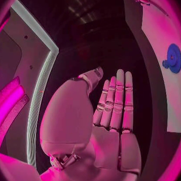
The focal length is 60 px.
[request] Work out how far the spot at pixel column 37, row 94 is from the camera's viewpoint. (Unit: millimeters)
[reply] About 1030 millimeters
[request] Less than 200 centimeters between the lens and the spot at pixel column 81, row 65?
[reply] Yes
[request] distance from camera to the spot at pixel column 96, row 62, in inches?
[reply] About 31.9 inches
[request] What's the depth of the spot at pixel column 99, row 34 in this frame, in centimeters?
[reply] About 99.2 centimeters
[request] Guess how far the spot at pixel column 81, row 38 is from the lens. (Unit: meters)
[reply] About 1.153 meters
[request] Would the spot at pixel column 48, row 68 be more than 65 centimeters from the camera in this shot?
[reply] Yes
